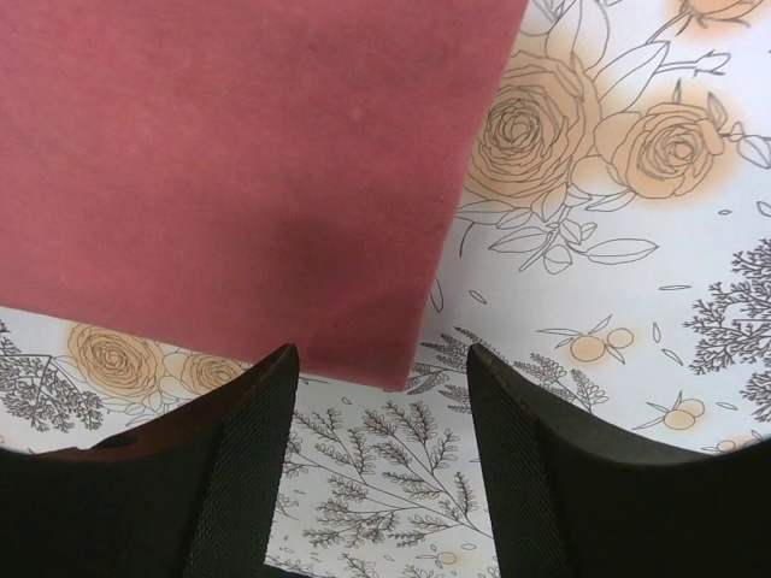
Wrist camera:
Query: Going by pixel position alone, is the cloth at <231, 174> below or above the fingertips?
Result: above
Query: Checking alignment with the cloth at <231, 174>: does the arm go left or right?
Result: left
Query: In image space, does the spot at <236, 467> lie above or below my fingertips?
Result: below
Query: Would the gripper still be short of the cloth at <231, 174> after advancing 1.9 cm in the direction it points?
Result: yes
